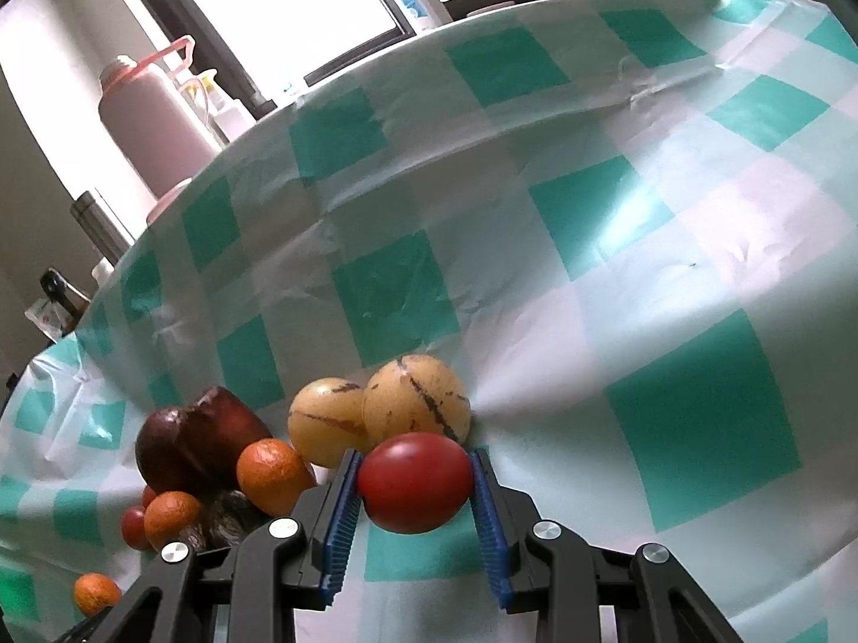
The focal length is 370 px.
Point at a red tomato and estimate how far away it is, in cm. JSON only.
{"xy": [414, 481], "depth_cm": 10.2}
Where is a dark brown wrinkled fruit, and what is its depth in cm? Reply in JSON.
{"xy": [219, 425], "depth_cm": 17.4}
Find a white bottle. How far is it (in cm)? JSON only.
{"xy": [163, 138], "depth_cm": 35.3}
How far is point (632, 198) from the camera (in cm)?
12.9
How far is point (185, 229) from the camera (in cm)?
22.9
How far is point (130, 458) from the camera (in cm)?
25.5
